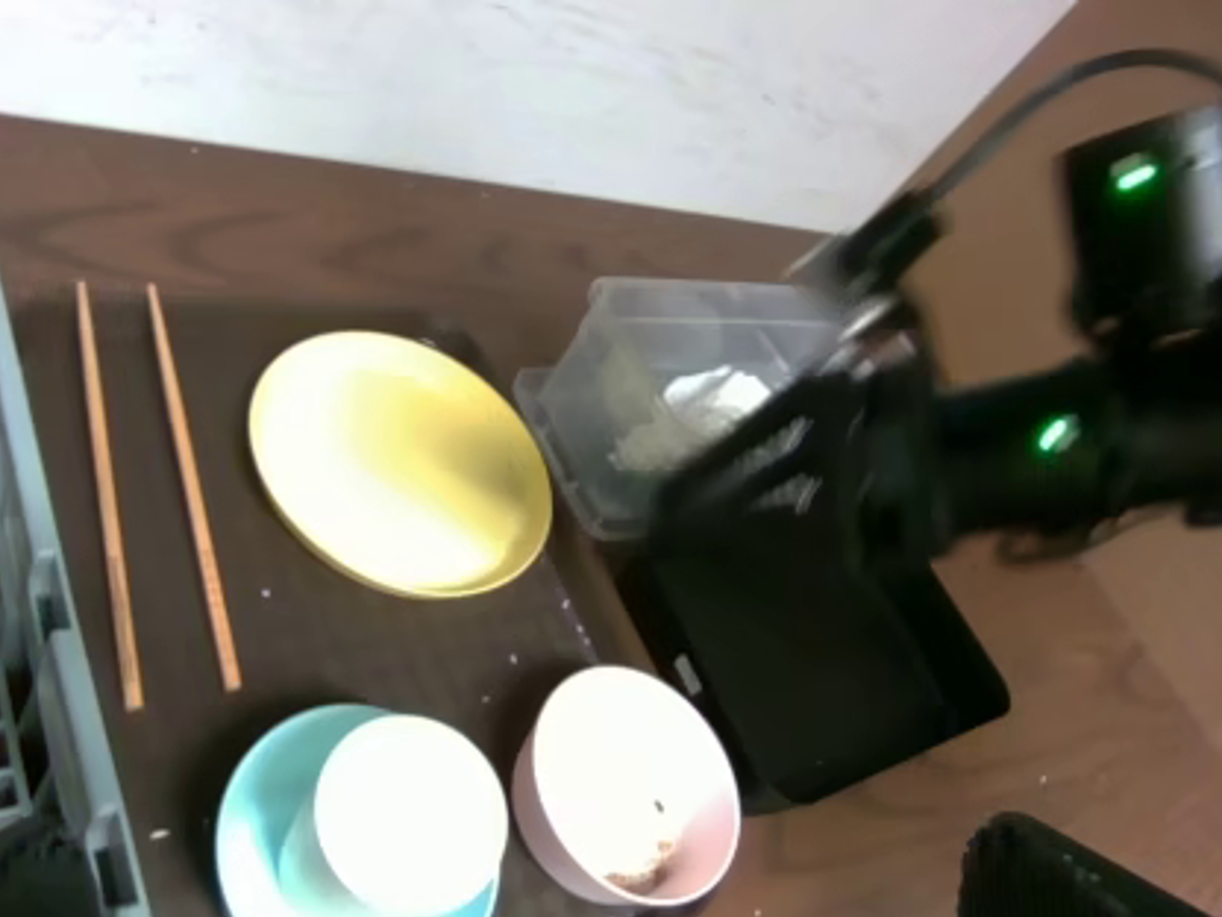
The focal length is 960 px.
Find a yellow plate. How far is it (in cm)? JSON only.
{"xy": [400, 465], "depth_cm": 56.0}
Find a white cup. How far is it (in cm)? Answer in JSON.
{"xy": [395, 847], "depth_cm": 34.4}
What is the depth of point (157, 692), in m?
0.421
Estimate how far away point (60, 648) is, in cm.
31.6
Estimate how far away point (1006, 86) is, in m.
0.946
